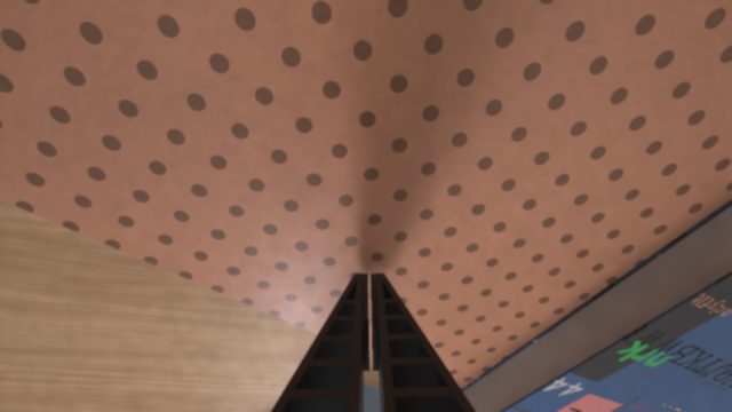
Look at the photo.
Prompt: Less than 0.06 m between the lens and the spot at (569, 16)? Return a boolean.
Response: False

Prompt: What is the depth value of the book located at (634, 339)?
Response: 12.2 cm

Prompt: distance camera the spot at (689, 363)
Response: 13.5 cm

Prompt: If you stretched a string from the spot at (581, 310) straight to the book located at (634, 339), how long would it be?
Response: 2.0 cm

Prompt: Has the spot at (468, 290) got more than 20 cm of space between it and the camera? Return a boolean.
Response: False

